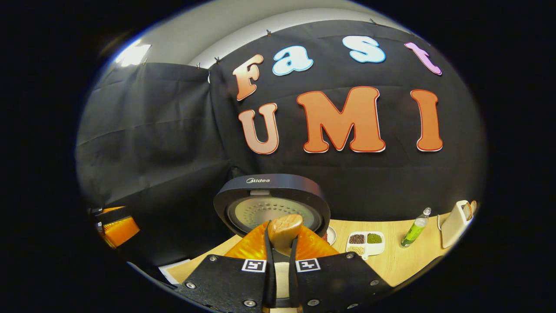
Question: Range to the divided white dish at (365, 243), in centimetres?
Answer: 34 cm

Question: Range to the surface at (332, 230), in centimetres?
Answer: 48 cm

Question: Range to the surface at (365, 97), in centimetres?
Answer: 42 cm

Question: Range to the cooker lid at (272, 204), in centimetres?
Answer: 23 cm

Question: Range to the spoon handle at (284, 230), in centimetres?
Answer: 10 cm

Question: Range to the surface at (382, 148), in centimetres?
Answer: 45 cm

